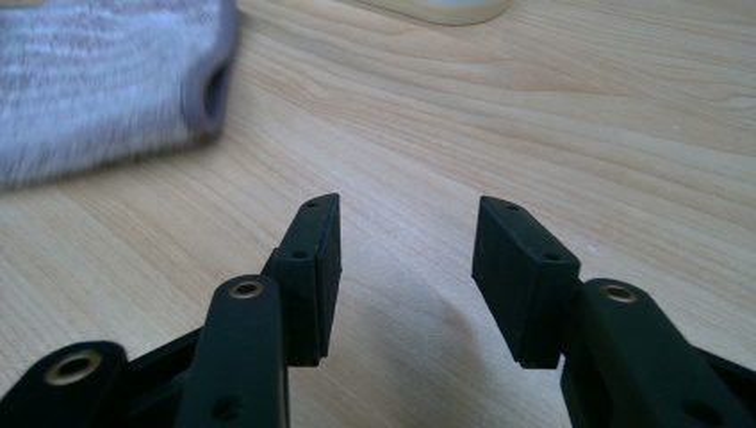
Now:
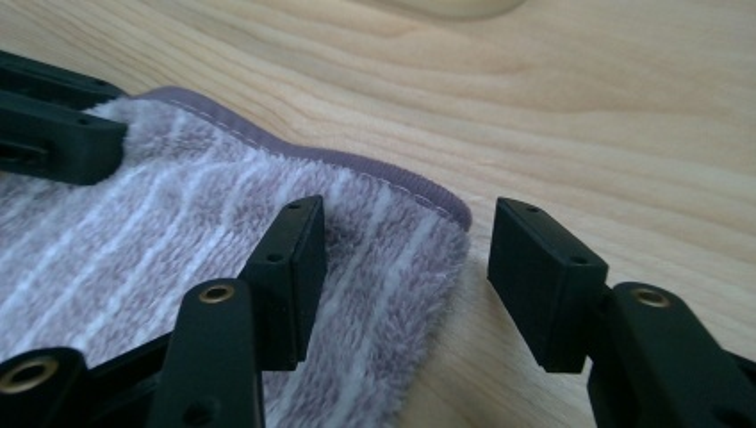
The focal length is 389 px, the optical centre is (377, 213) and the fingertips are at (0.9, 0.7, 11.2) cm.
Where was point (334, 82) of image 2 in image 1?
[344, 64]
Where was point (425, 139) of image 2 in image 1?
[412, 104]
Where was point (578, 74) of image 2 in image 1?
[537, 65]
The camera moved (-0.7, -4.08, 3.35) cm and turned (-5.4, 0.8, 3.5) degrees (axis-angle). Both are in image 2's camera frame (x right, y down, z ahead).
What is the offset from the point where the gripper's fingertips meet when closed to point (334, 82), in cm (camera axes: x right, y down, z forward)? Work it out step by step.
Match in image 1: (344, 64)
Lens distortion: small
With the camera's turn undone = (344, 64) rotated by (5.4, -0.8, -3.5) degrees = (326, 23)
Disparity in y = 23 - 82 = -59 px
Pixels from centre = 23 - 213 = -190 px
Depth = (focal length * move down - pixels from centre * move ahead) / disparity = (389 * (-4.08) - (-190) * 3.35) / (-59) = (-1587.12 - (-636.5)) / (-59) = -950.62 / (-59) = 16.1 cm
Right of the camera = (x - centre x) * depth / focal length = (334 - 377) * 16.1 / 389 = -1.8 cm
Down from the camera = (y - centre y) * depth / focal length = (82 - 213) * 16.1 / 389 = -5.4 cm
Offset = (right, down, depth) - fingertips = (-1.8, -5.4, 16.1) - (0.9, 0.7, 11.2) = (-2.7, -6.1, 4.9) cm
Between the fingers? no
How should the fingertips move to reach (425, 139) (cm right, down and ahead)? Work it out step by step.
Match in image 1: (412, 104)
Lens distortion: small
With the camera's turn undone = (412, 104) rotated by (5.4, -0.8, -3.5) degrees = (399, 62)
Disparity in y = 62 - 139 = -77 px
Pixels from centre = 62 - 213 = -151 px
Depth = (focal length * move down - pixels from centre * move ahead) / disparity = (389 * (-4.08) - (-151) * 3.35) / (-77) = (-1587.12 - (-505.85)) / (-77) = -1081.27 / (-77) = 14.0 cm
Right of the camera = (x - centre x) * depth / focal length = (425 - 377) * 14.0 / 389 = 1.7 cm
Down from the camera = (y - centre y) * depth / focal length = (139 - 213) * 14.0 / 389 = -2.7 cm
Offset = (right, down, depth) - fingertips = (1.7, -2.7, 14.0) - (0.9, 0.7, 11.2) = (0.8, -3.4, 2.8) cm
Between the fingers? no
